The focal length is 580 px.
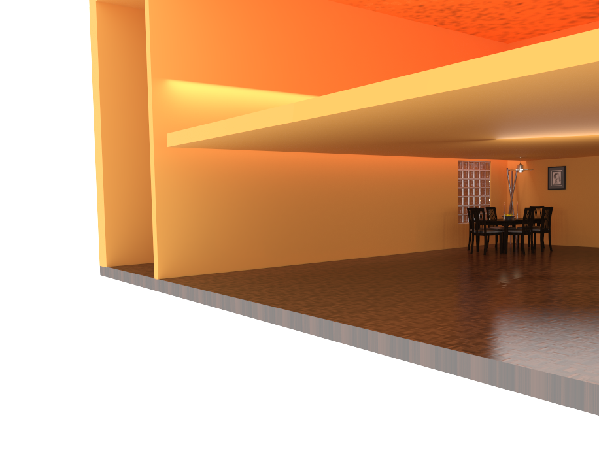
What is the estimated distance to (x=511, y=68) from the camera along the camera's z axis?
347 cm

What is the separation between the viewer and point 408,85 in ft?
13.5

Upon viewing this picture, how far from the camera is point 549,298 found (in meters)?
5.75

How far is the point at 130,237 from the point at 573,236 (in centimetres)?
833

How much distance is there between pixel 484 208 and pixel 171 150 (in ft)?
23.0

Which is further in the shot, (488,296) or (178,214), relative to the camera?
(178,214)

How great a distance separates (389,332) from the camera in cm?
442

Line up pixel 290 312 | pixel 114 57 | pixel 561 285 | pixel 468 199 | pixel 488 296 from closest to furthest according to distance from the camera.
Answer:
pixel 290 312 < pixel 488 296 < pixel 561 285 < pixel 114 57 < pixel 468 199

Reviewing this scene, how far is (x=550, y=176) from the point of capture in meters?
11.7

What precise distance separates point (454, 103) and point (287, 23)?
5.18 metres

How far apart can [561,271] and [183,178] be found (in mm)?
5189

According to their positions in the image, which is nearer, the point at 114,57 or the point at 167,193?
the point at 167,193

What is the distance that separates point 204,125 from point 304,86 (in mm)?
3039

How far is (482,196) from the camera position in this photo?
472 inches

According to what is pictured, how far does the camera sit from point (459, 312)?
5151 millimetres

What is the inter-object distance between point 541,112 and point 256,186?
14.9ft

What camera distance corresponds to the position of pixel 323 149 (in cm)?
823

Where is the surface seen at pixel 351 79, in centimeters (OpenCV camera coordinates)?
(86, -241, 968)

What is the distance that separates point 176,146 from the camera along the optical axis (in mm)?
7154

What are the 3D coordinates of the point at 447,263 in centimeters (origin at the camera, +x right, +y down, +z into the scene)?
(225, 60, 884)

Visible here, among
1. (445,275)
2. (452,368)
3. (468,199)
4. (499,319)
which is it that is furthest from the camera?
(468,199)

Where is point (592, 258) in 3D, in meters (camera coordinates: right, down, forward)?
(4.60, 0.53, 9.18)

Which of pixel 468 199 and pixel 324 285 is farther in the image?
pixel 468 199
